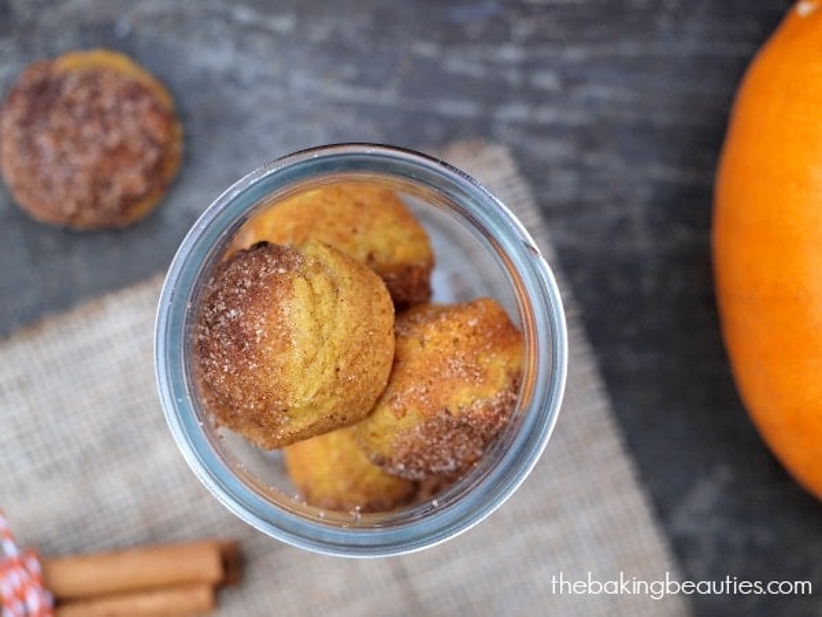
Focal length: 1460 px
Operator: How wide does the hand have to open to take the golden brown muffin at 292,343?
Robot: approx. 4.6 centimetres
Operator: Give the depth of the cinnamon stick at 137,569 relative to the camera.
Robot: approx. 41.8 centimetres
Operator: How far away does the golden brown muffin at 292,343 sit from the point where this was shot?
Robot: approx. 31.1 centimetres
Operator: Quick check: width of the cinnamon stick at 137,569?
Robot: approx. 1.1 centimetres
